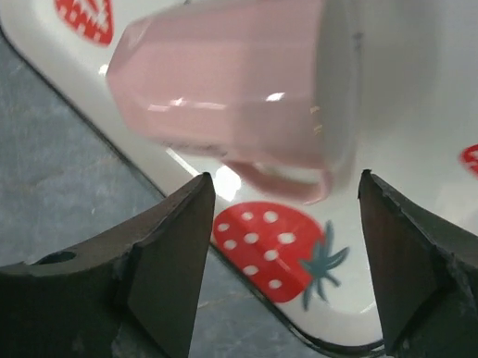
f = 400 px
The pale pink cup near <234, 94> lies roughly 4.1 cm from the fingertips.
